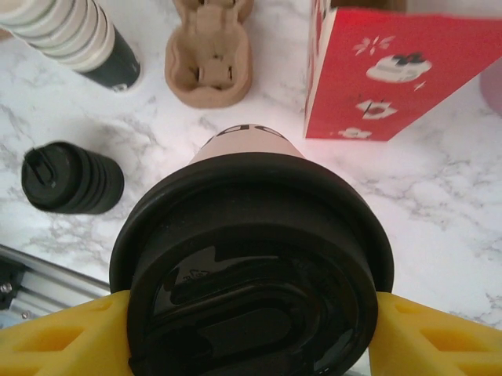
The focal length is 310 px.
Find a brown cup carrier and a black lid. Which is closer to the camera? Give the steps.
Brown cup carrier: at (208, 51), depth ≈ 41.1 cm
Black lid: at (51, 172), depth ≈ 36.0 cm
Comparison: 36.0 < 41.1
Answer: black lid
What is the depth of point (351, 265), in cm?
7.5
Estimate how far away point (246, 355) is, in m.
0.087
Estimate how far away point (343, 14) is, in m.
0.156
